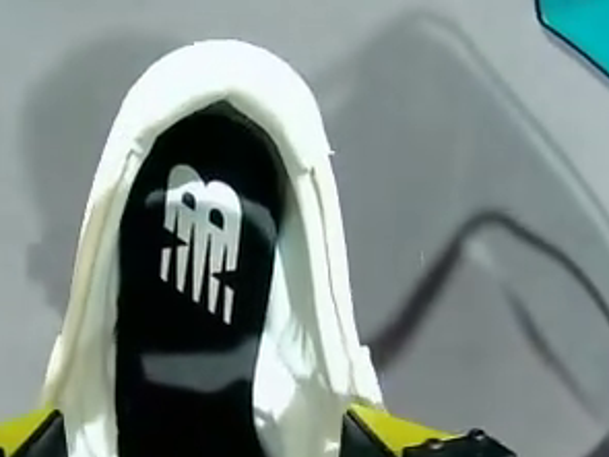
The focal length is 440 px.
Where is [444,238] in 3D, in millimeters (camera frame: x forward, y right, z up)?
(240, 80, -5)

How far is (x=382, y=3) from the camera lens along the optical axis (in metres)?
0.236

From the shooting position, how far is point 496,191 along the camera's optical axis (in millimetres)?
252

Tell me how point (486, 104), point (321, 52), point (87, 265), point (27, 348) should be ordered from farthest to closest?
point (486, 104)
point (321, 52)
point (27, 348)
point (87, 265)

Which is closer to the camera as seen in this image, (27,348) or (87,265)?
(87,265)

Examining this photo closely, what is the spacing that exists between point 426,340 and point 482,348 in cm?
4.4

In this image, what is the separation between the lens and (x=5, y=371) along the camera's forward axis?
6.89 inches

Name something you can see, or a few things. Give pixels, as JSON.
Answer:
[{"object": "black insole", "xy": [197, 278]}]

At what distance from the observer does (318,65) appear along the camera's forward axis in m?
0.223

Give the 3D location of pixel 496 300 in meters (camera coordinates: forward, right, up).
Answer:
(0.251, 0.121, -0.041)

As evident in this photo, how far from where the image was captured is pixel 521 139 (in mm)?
260

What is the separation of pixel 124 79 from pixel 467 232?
0.204 metres

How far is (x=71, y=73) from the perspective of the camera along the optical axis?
7.43 inches

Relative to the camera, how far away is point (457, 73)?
9.74 inches

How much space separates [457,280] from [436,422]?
0.085m

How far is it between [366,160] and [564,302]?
0.181 meters

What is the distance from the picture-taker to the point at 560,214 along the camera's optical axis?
0.269 metres

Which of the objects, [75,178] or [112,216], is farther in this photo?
[75,178]
